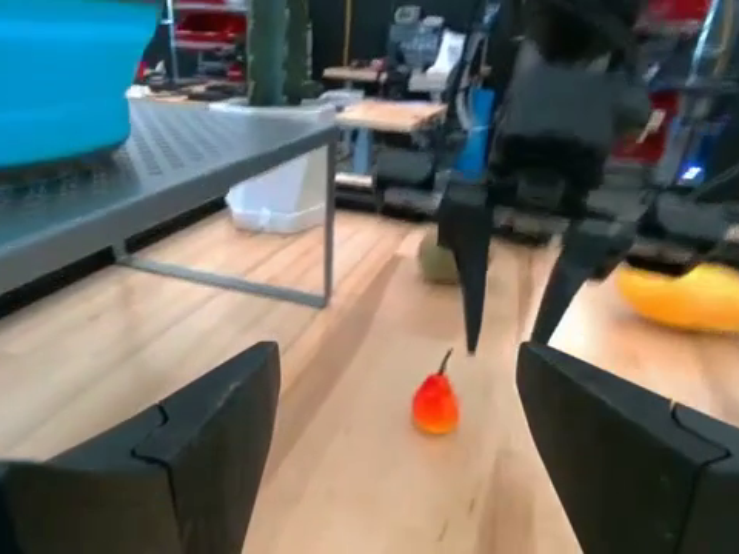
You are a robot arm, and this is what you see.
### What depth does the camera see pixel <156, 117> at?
Somewhere near 0.36 meters.

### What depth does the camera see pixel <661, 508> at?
Somewhere near 0.06 meters.

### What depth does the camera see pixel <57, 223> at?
Somewhere near 0.16 meters.

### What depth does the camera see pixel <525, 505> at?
Somewhere near 0.25 meters.

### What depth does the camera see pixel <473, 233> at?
Somewhere near 0.27 meters.

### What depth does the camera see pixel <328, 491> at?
Somewhere near 0.25 meters.

